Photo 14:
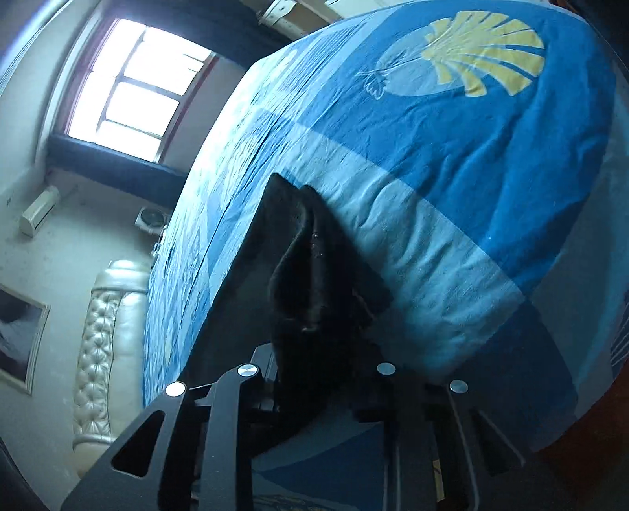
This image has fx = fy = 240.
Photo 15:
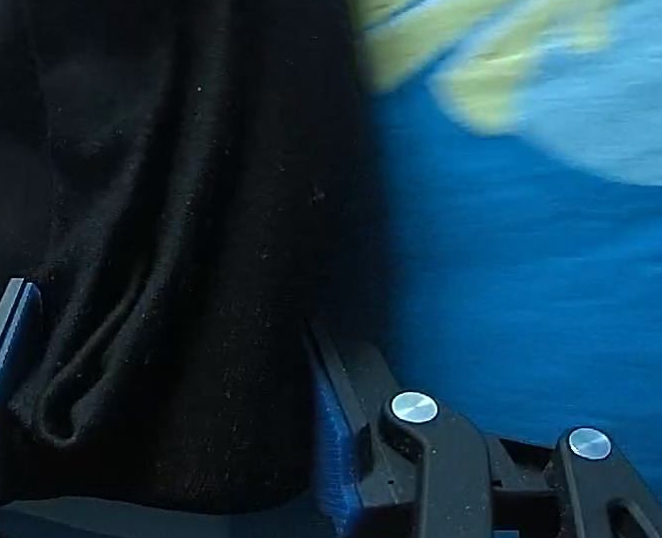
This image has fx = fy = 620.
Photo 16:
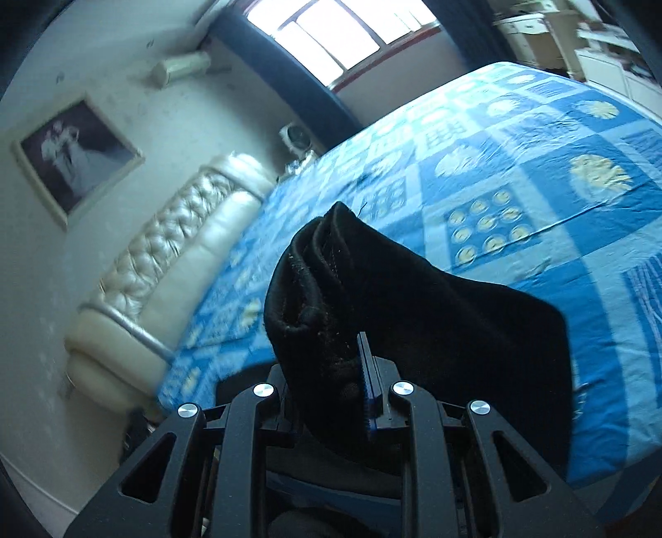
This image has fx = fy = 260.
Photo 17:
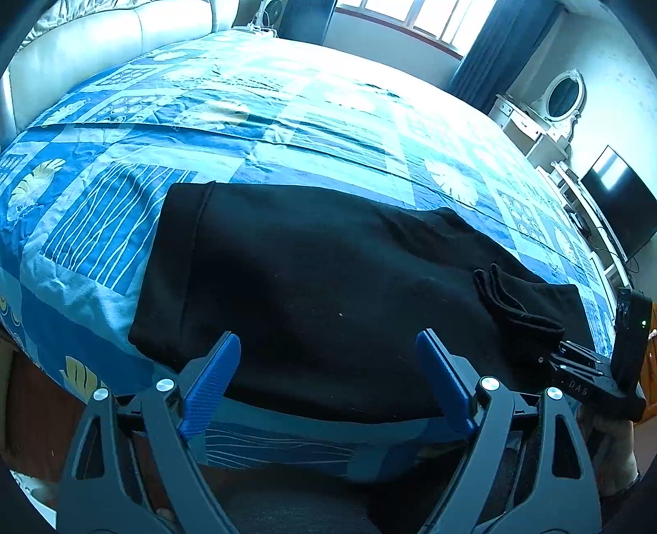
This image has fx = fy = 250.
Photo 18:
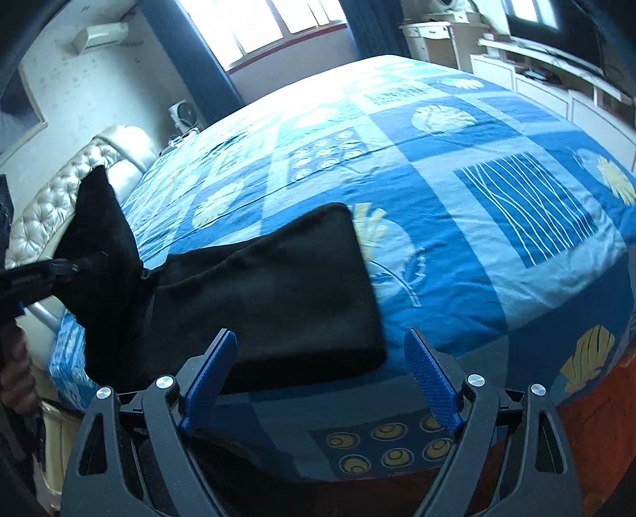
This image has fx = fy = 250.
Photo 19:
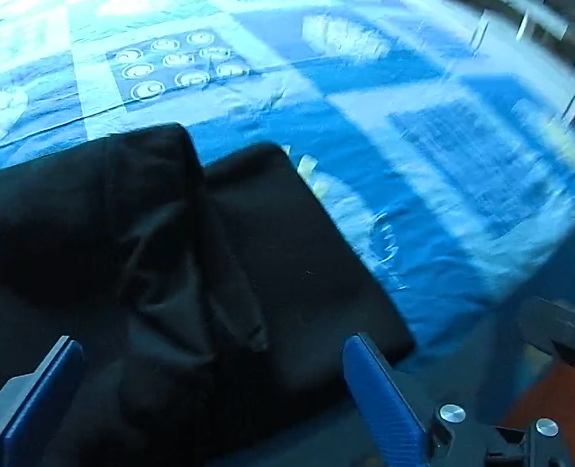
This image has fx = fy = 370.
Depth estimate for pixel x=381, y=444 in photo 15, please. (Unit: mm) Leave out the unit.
84

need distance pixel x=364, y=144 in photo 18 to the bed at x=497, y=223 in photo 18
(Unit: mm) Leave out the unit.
260

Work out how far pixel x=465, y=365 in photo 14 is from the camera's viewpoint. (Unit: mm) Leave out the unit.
77

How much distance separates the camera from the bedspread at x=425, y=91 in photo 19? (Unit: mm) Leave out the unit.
398

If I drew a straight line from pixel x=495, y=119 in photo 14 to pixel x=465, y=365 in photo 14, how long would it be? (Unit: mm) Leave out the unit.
115

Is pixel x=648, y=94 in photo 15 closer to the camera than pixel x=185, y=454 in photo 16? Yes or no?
no

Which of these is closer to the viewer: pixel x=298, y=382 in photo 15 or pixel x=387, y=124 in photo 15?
pixel x=298, y=382 in photo 15

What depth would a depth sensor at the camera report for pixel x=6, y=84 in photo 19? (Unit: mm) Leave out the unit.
324

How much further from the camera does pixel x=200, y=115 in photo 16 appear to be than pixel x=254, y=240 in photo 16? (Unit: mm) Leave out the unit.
604

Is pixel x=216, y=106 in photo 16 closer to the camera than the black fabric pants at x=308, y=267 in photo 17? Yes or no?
no

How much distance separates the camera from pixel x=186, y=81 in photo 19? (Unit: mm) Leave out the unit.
342

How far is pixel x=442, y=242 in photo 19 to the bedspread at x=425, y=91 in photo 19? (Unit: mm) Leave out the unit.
223

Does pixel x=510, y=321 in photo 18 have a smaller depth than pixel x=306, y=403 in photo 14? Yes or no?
no

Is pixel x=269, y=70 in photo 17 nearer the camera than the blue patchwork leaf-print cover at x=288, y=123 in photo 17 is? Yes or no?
no

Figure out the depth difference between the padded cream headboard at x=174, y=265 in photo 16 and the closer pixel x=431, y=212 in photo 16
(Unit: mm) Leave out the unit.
750

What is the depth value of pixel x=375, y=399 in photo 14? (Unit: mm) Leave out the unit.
66

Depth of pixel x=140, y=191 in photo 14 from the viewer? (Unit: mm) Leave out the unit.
2405

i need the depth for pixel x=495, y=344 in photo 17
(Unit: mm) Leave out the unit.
201

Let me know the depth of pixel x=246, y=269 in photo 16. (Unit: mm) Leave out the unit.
1027

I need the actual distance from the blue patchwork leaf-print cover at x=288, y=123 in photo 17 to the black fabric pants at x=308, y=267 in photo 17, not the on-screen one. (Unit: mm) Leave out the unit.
294

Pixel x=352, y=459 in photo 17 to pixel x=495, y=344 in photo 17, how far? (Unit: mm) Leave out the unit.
188

